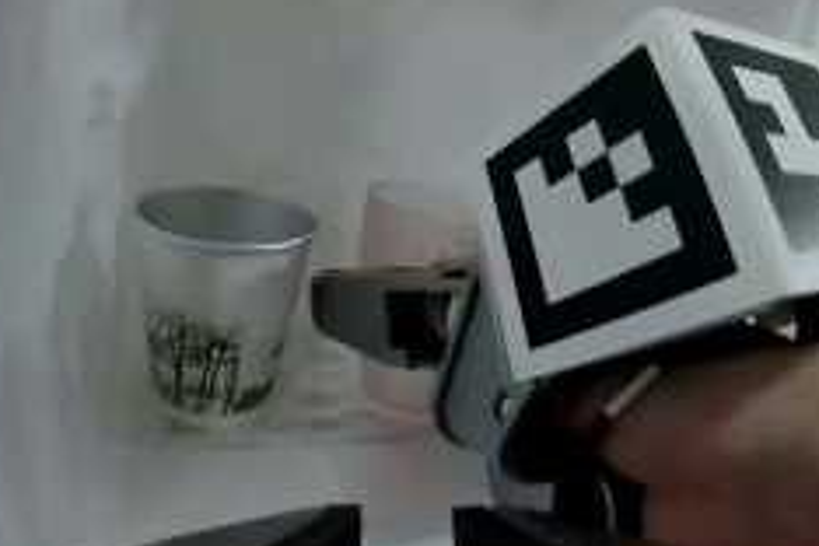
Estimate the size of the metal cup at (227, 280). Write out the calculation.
Real size ~ 10.3 cm
Endpoints: (227, 190), (227, 425)
Size in the image = 425 - 190 = 235 px
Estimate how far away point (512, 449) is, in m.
0.130
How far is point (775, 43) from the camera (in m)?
0.109
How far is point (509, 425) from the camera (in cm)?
12.6
